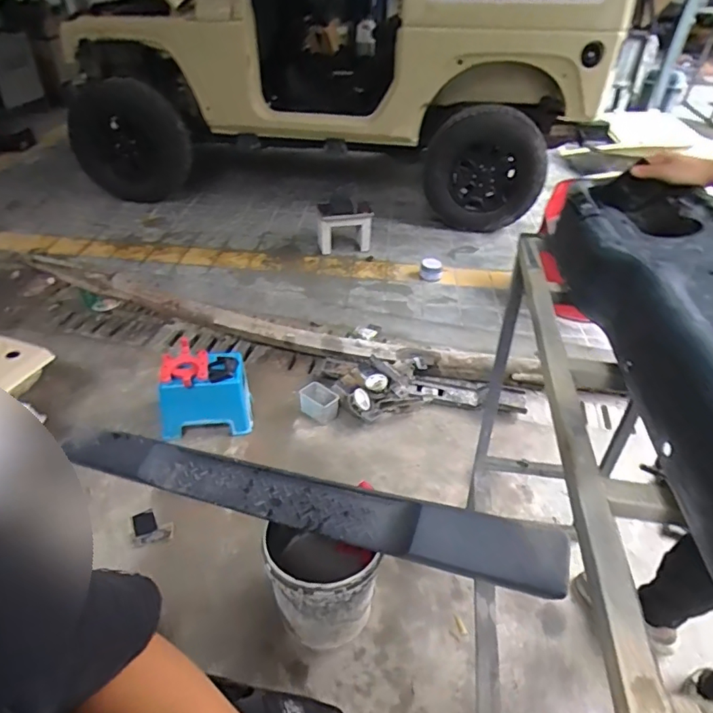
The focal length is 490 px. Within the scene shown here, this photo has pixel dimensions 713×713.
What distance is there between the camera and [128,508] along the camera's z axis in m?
1.725

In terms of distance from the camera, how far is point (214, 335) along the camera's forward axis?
96.36 inches

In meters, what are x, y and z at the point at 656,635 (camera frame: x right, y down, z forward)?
(0.810, 0.755, 1.337)

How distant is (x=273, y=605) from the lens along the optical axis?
144.5 cm

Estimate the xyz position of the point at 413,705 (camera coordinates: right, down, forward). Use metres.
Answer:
(0.144, 0.889, 1.259)

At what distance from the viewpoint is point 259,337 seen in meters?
2.371

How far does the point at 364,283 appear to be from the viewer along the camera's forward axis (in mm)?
2644

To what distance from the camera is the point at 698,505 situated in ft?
1.609

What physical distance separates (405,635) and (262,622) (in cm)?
41.3

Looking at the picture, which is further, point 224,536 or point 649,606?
point 224,536

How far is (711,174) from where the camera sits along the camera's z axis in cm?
83.7

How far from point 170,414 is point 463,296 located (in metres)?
1.545

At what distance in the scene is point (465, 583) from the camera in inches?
57.58

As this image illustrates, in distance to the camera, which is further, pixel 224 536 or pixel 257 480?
pixel 224 536

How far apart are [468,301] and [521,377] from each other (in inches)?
22.30

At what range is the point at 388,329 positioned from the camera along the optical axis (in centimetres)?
247.2

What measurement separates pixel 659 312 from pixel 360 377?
5.177ft

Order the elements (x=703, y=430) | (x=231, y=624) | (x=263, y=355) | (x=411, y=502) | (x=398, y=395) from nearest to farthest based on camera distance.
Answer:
1. (x=703, y=430)
2. (x=411, y=502)
3. (x=231, y=624)
4. (x=398, y=395)
5. (x=263, y=355)

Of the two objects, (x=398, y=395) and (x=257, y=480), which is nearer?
(x=257, y=480)

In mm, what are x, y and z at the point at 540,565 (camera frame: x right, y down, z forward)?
(400, 455, 1078)

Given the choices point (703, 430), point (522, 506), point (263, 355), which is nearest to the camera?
point (703, 430)

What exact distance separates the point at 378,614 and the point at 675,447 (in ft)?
3.746

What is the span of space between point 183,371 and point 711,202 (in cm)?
166.4
